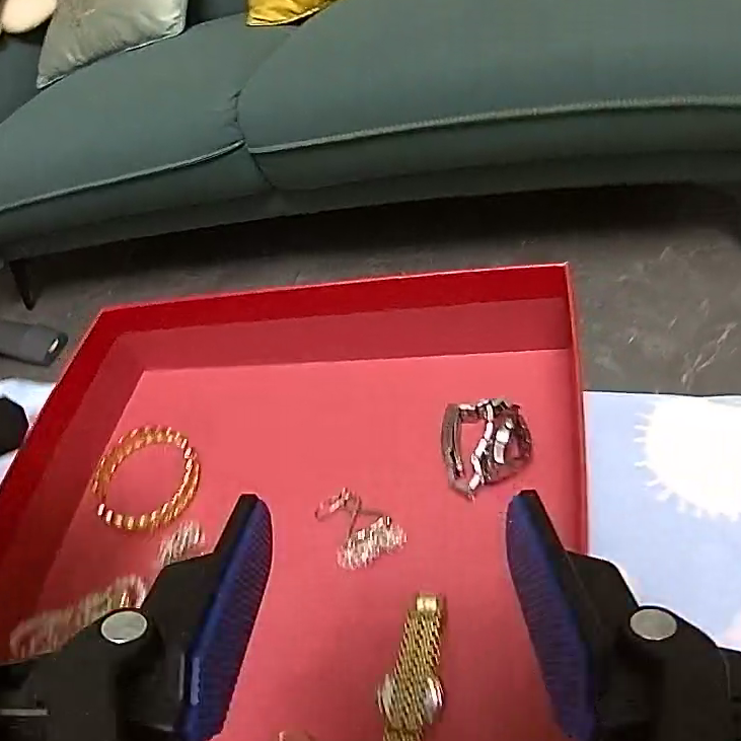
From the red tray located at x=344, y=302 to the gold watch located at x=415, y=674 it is 0.161 m.
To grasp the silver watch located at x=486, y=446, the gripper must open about 0.036 m.
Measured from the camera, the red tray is 0.279 m away.
